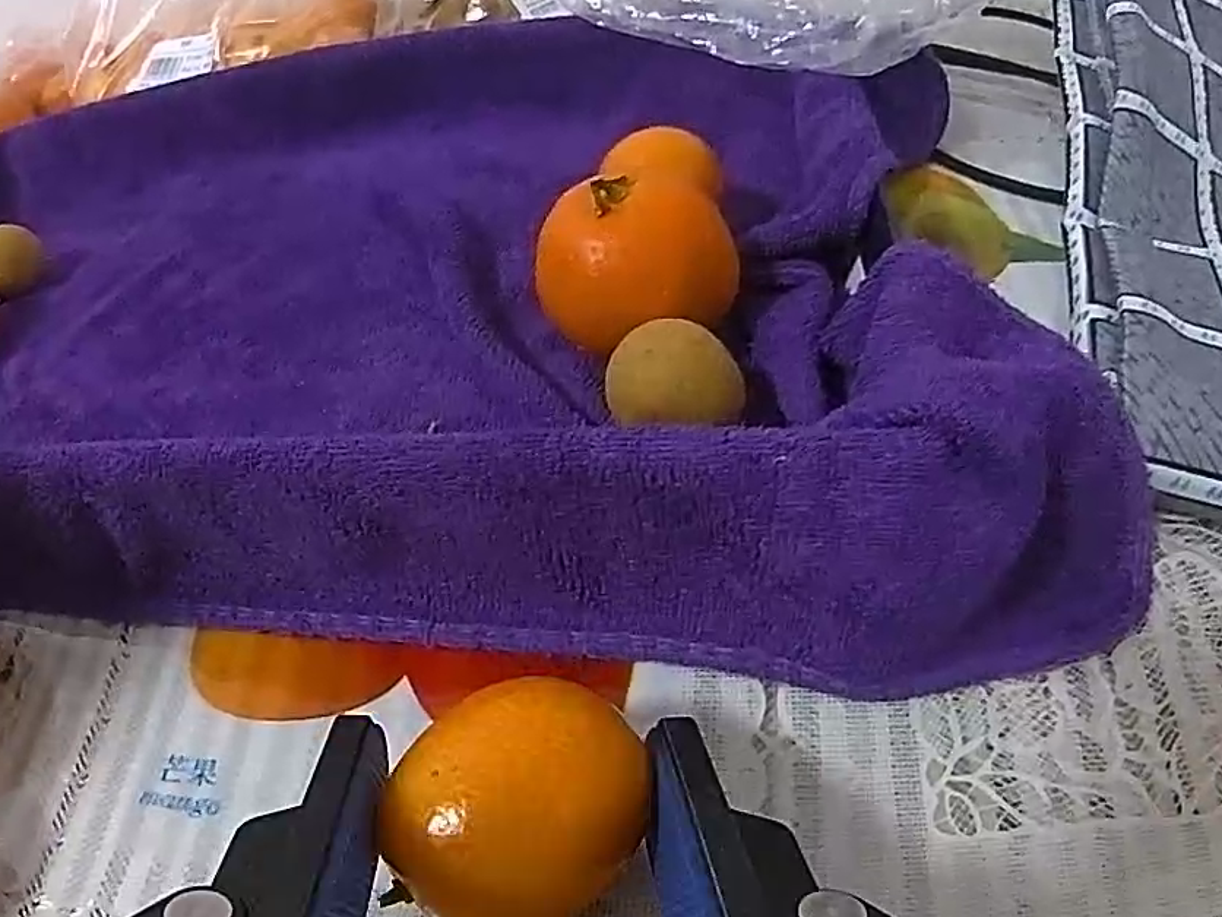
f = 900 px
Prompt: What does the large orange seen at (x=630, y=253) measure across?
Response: 4 cm

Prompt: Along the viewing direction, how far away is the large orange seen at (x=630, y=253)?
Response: 17 cm

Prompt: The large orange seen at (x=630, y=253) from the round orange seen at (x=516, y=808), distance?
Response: 11 cm

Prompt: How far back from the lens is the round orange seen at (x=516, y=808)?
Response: 10 cm

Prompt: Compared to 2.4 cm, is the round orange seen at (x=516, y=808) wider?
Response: yep

